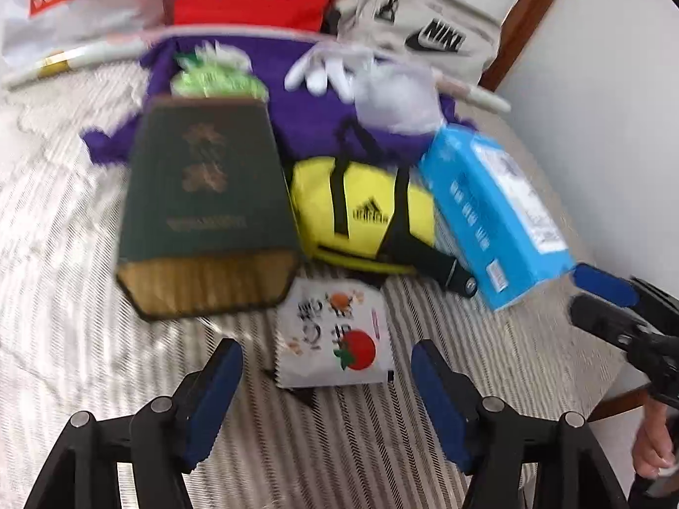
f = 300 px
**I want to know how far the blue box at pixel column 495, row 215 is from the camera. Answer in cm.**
It's roughly 19.8 centimetres from the lens.

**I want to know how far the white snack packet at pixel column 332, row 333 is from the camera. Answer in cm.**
It's roughly 16.0 centimetres from the lens.

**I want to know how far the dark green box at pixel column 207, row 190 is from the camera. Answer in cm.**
It's roughly 11.6 centimetres from the lens.

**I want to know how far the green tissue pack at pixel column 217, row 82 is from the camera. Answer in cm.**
It's roughly 20.1 centimetres from the lens.

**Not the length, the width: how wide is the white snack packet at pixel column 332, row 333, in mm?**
Close to 63 millimetres.

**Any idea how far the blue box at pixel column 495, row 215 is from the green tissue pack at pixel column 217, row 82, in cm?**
Just about 24.1 centimetres.

